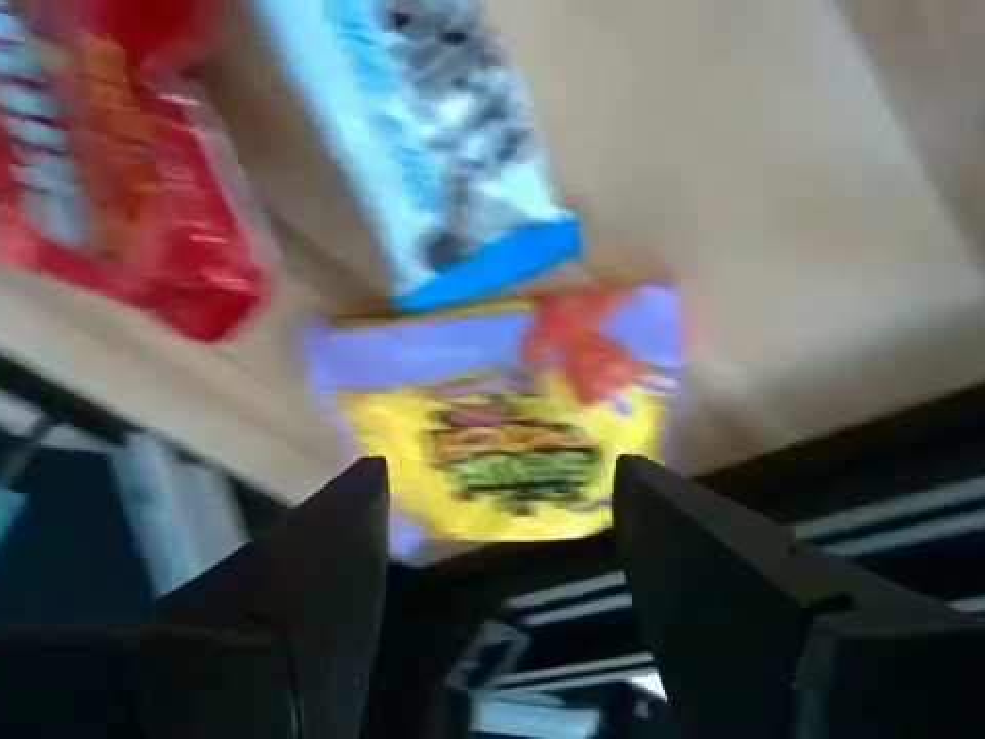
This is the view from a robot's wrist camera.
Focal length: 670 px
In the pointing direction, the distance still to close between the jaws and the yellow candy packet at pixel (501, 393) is 0.028 m.
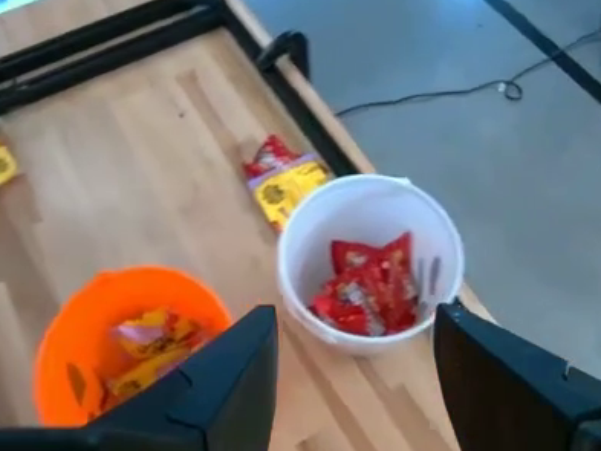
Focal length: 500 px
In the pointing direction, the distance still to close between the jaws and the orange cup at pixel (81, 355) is 0.250 m.
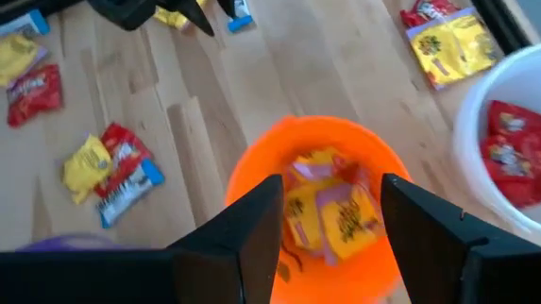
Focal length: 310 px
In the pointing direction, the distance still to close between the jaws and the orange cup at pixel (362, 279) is 0.090 m.
